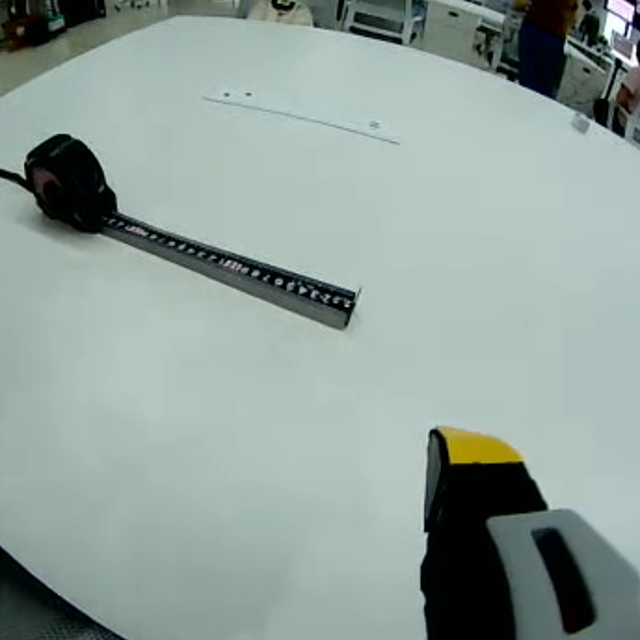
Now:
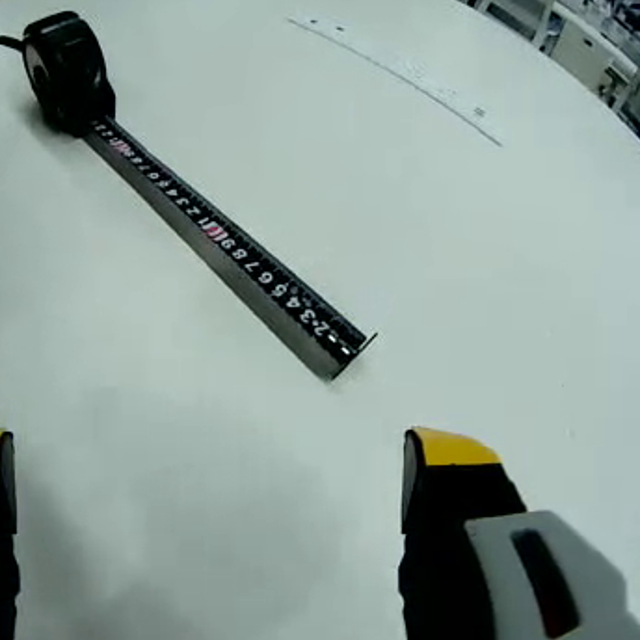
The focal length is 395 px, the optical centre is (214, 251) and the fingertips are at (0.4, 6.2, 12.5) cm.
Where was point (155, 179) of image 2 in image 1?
[173, 246]
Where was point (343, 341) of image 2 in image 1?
[344, 299]
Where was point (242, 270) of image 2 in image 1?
[262, 282]
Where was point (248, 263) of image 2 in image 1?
[263, 277]
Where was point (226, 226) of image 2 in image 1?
[238, 260]
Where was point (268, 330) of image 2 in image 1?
[291, 313]
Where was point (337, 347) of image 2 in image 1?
[341, 305]
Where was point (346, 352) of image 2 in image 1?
[347, 305]
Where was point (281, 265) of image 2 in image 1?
[284, 270]
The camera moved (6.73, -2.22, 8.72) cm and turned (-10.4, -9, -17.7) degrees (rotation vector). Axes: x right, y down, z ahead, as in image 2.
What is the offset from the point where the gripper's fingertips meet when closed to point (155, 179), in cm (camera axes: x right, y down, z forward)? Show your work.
In image 1: (173, 246)
Lens distortion: small
With the camera's turn undone = (173, 246) rotated by (10.4, 9, 17.7) degrees = (249, 172)
Parallax in x = 249 - 155 = 94 px
Pixels from centre = 249 - 214 = 35 px
Depth = (focal length * move right - pixels from centre * move ahead) / parallax = (395 * 6.73 - 35 * 8.72) / 94 = (2658.35 - 305.2) / 94 = 2353.15 / 94 = 25.0 cm
Right of the camera = (x - centre x) * depth / focal length = (155 - 214) * 25.0 / 395 = -3.7 cm
Down from the camera = (y - centre y) * depth / focal length = (179 - 251) * 25.0 / 395 = -4.6 cm
From the fingertips = (right, down, depth) - fingertips = (-3.7, -4.6, 25.0) - (0.4, 6.2, 12.5) = (-4.1, -10.8, 12.5) cm
Would closing now pinch that exact spot? no
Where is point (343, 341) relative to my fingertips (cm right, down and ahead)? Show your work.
In image 1: (344, 299)
Lens distortion: small
With the camera's turn undone = (344, 299) rotated by (10.4, 9, 17.7) degrees = (402, 278)
Parallax in y = 278 - 341 = -63 px
Pixels from centre = 278 - 251 = 27 px
Depth = (focal length * move down - pixels from centre * move ahead) / parallax = (395 * (-2.22) - 27 * 8.72) / (-63) = (-876.9 - 235.44) / (-63) = -1112.34 / (-63) = 17.7 cm
Right of the camera: about 6.1 cm
Down from the camera: about 4.3 cm
From the fingertips = (right, down, depth) - fingertips = (6.1, 4.3, 17.7) - (0.4, 6.2, 12.5) = (5.7, -1.9, 5.2) cm
Would closing now pinch that exact spot? no
